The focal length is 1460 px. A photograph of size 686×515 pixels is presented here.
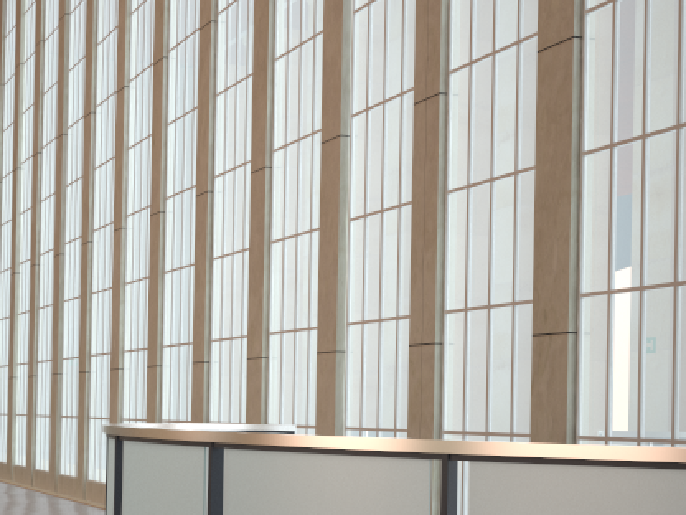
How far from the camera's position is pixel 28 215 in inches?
1852

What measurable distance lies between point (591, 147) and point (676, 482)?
989 centimetres

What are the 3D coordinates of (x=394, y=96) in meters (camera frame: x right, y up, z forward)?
(0.75, 2.40, 22.64)

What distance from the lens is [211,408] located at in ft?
97.1

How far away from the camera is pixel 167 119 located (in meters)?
33.3

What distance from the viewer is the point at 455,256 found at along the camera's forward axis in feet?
67.7

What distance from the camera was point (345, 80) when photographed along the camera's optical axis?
24.2 m

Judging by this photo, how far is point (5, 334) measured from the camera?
1953 inches

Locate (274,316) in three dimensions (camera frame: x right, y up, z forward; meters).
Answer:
(-1.25, -1.07, 26.70)

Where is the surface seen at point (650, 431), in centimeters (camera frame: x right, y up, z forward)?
(334, -192, 1635)

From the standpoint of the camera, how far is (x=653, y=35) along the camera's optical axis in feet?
55.4

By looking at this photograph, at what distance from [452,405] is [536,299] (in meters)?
2.68

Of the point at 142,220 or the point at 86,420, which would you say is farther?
the point at 86,420

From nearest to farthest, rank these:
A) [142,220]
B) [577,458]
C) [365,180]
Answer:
[577,458], [365,180], [142,220]

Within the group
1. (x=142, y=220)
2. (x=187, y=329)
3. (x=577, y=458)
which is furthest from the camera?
(x=142, y=220)

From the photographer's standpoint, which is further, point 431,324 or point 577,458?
point 431,324

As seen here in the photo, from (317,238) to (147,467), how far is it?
43.7ft

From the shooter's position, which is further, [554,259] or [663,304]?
[554,259]

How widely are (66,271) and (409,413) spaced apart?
2249 cm

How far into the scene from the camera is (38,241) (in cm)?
4514

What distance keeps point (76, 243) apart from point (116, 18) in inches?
260

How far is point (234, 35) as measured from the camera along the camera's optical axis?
96.8ft

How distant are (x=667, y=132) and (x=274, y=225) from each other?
1149cm
